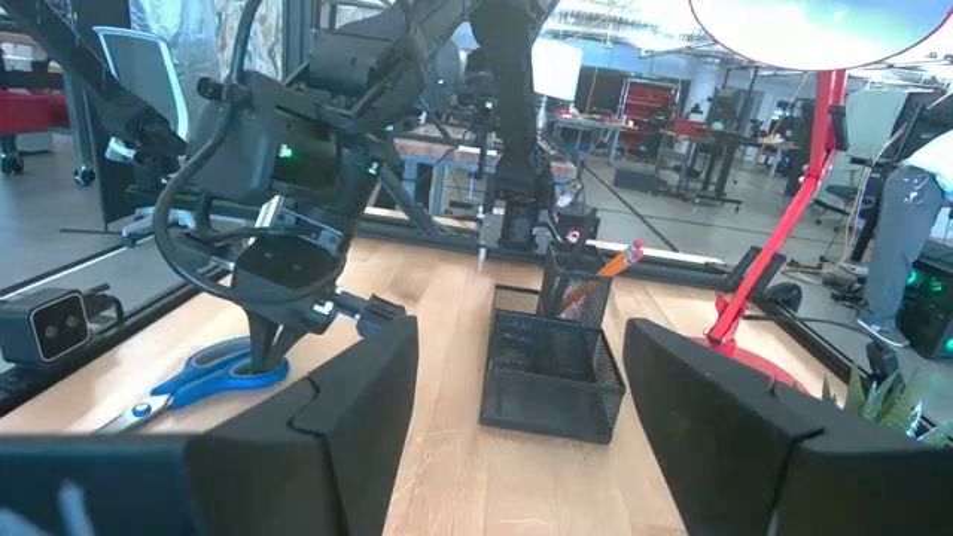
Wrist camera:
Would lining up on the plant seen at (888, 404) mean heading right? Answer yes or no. Yes
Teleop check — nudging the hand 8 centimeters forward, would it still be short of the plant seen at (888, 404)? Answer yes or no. Yes
